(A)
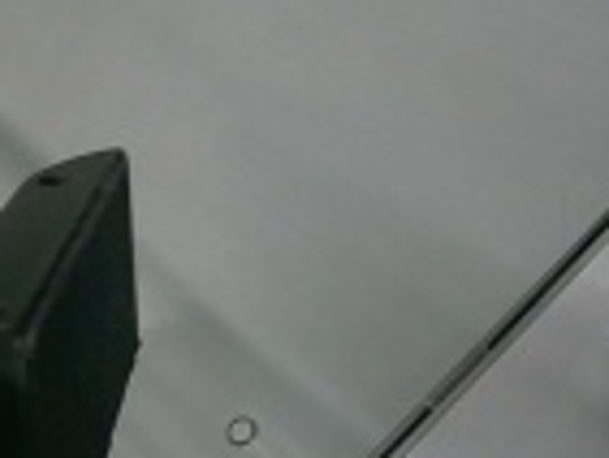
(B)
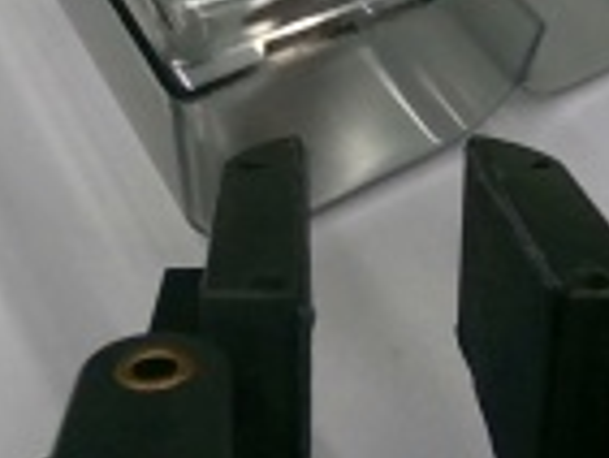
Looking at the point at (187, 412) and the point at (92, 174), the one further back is the point at (92, 174).
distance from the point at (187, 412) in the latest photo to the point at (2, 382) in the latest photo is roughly 82 mm
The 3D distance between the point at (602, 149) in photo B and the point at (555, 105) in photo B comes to 12 mm.
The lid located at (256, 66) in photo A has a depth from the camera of 162 mm.
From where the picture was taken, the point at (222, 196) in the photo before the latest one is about 153 mm away.
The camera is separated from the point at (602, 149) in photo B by 164 mm.
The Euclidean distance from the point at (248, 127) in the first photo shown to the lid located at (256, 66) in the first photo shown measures 12 mm.
